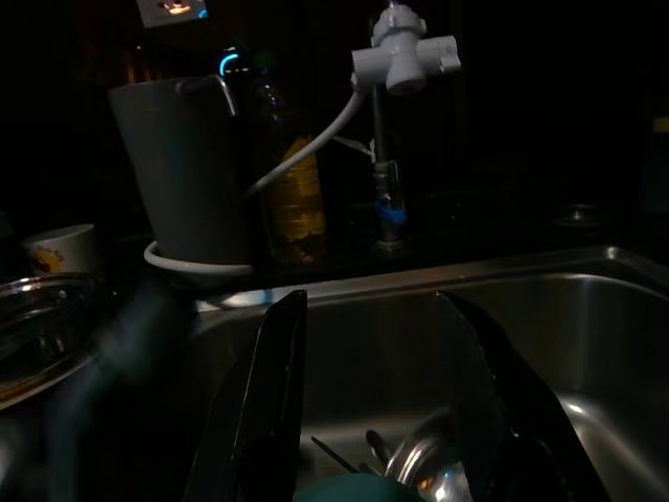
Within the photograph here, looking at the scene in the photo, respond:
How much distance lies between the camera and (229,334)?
48.8 centimetres

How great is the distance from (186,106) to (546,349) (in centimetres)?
49.0

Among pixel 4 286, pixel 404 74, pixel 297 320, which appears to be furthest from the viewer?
pixel 4 286

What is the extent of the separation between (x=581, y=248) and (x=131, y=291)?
1.753 ft

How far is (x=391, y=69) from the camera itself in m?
0.333

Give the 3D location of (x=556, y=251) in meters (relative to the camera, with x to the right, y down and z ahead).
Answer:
(0.266, 0.012, 0.506)

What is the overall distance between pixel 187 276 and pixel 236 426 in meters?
0.462

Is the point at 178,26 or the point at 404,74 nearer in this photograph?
the point at 404,74

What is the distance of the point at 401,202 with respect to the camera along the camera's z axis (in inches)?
19.36

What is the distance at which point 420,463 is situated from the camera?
40.9 centimetres

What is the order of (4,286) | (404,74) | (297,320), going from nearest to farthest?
(297,320)
(404,74)
(4,286)

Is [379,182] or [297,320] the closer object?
[297,320]

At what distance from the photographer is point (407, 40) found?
33.1 cm

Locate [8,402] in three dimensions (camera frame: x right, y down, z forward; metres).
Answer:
(-0.249, 0.123, 0.321)

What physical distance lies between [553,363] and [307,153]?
37.7 cm

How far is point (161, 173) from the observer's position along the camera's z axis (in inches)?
18.32

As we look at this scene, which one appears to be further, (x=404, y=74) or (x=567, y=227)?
(x=567, y=227)

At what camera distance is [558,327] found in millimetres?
487

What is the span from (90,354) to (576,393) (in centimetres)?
52.0

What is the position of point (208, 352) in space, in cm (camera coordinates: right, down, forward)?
(-14.1, 12.4, 47.0)

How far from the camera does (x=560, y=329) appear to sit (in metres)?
0.487

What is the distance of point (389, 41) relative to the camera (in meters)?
0.336

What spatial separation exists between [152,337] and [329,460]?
0.812 feet
